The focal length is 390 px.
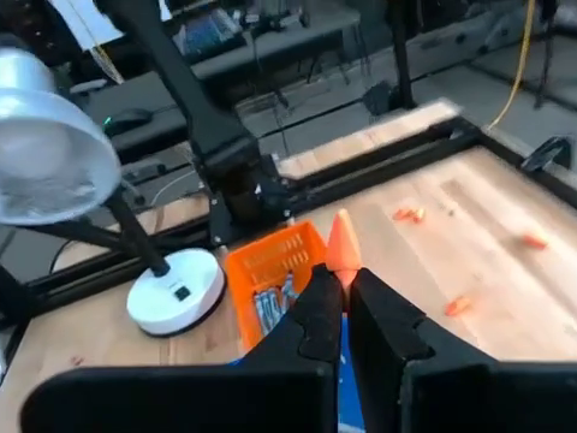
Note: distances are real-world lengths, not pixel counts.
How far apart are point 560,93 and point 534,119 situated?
0.324 meters

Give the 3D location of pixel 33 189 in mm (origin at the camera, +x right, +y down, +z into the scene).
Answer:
(-234, -25, 369)

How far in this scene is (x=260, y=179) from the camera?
0.586 metres

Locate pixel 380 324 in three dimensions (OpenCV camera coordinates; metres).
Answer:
(0.017, 0.020, 0.070)

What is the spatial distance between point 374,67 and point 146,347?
3.236 meters

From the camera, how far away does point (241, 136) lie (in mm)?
504

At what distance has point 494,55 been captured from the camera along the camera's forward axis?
2.773 metres

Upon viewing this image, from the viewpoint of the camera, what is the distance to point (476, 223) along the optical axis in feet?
1.527

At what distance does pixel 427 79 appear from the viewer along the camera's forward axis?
280.9 cm

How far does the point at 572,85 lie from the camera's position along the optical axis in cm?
215.8

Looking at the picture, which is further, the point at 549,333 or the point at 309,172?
the point at 309,172

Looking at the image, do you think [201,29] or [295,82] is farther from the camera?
[295,82]

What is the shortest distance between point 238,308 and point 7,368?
34.8 centimetres

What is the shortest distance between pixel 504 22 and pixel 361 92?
1182mm

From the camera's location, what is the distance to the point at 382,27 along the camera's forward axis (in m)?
3.160

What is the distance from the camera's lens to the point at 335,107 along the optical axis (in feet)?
9.432

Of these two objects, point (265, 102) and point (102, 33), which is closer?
point (102, 33)

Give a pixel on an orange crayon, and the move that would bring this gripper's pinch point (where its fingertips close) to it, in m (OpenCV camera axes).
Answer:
(343, 244), offset (-0.003, -0.011, -0.007)
